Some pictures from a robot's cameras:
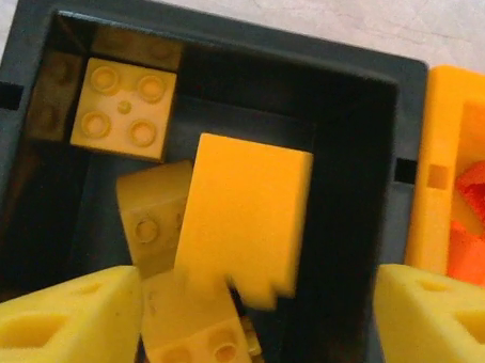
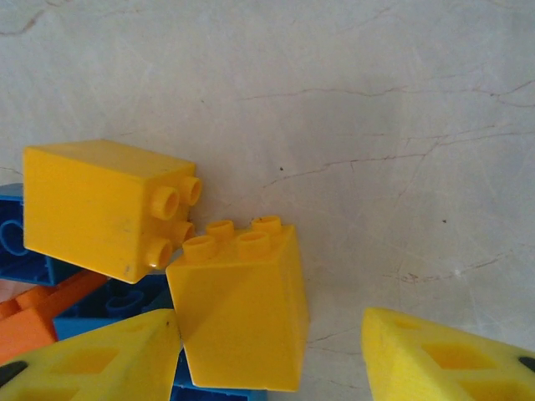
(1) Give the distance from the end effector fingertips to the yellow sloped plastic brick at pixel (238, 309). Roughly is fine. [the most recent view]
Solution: 11 mm
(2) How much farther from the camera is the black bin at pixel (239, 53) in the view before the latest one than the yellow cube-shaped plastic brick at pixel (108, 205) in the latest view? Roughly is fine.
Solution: 35 mm
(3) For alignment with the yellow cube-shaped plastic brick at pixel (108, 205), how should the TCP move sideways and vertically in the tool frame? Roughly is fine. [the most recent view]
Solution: 43 mm to the left, then 33 mm up
